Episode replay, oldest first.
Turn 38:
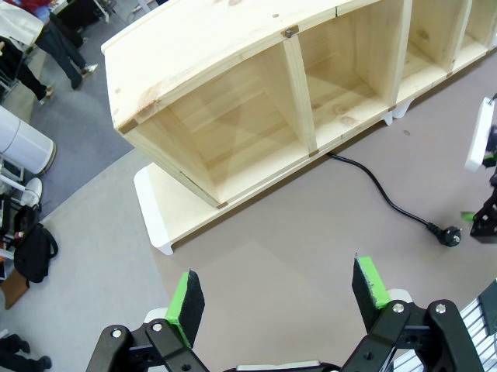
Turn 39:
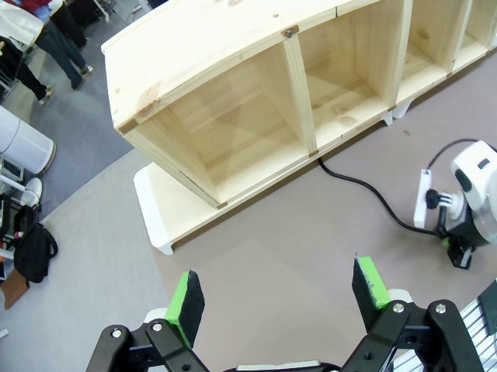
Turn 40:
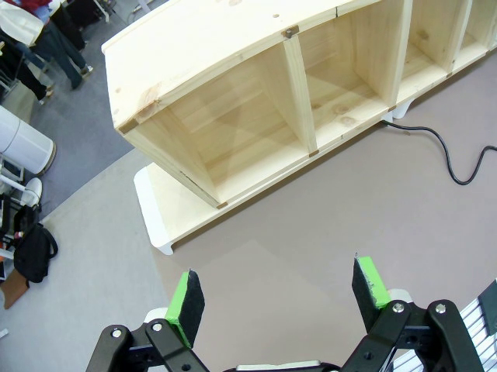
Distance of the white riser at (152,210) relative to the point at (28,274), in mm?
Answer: 2065
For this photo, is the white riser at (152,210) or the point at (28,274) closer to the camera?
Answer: white riser at (152,210)
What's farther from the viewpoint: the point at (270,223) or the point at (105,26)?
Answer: point at (105,26)
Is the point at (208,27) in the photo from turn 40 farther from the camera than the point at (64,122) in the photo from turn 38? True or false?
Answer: false
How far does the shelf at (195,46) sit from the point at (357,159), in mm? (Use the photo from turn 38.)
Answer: 389
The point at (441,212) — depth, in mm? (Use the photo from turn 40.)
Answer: 441
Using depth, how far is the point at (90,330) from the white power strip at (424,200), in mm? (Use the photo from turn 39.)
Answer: 1976
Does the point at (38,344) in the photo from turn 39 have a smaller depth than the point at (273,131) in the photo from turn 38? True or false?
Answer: false
